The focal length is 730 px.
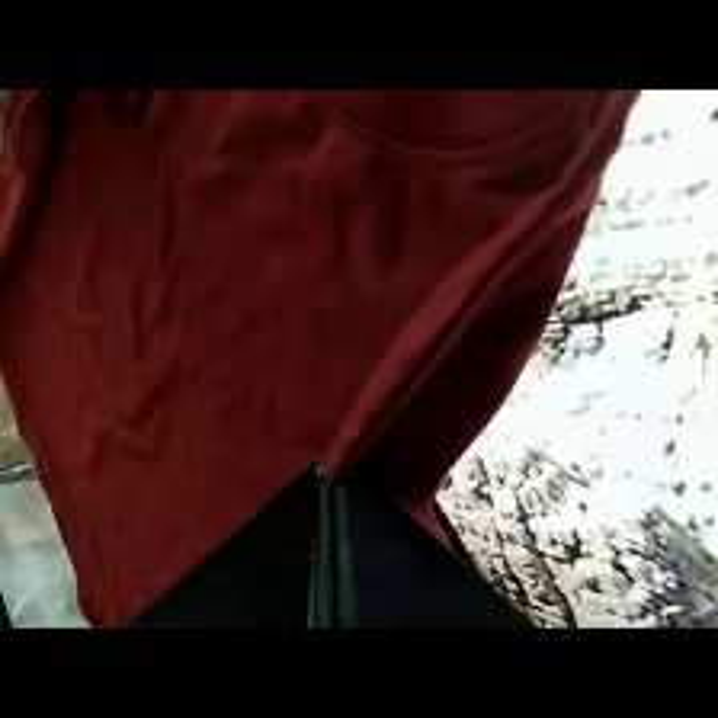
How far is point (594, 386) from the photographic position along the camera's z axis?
0.671ft

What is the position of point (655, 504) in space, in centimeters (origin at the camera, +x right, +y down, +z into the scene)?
(9.3, 2.9, 19.9)

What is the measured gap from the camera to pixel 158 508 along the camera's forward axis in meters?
0.47

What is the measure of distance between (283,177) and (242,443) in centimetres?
13.7

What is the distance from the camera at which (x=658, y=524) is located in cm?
20.0

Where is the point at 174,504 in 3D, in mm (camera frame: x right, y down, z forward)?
(-84, 64, 445)

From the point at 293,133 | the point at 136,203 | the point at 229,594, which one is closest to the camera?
the point at 229,594

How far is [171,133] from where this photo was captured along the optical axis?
13.03 inches

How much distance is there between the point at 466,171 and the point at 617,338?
0.220 ft

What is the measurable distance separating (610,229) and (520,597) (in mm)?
125

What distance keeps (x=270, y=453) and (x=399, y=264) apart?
12.7 centimetres

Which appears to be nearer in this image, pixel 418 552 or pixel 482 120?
pixel 418 552

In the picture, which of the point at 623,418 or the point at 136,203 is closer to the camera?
the point at 623,418

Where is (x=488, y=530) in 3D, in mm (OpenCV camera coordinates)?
(60, 45, 250)

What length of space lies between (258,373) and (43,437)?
359 millimetres

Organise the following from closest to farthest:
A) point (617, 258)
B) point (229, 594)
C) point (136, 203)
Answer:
point (229, 594)
point (617, 258)
point (136, 203)

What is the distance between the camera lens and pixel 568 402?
0.21m

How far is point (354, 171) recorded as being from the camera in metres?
0.25

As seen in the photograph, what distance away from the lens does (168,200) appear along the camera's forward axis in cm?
35.3

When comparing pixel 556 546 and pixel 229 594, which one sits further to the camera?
pixel 556 546

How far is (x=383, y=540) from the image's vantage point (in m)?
0.12

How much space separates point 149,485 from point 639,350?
0.34 metres

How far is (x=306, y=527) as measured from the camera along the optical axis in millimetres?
127
